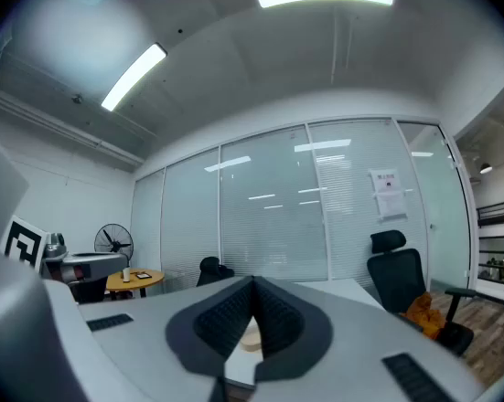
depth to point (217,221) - 5.0ft.
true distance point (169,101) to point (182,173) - 5.2ft.
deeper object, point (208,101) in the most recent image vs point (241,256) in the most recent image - Point (208,101) in the most recent image.
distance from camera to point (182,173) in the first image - 6.3ft.
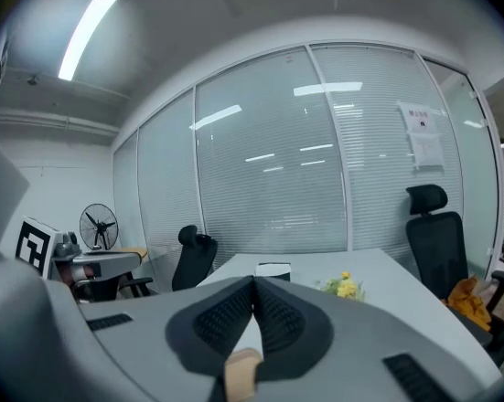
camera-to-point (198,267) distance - 2.8ft.
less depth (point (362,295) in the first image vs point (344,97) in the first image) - Point (362,295) in the first image.
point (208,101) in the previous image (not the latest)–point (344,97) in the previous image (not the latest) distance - 7.1ft.
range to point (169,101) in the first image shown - 6.9ft.
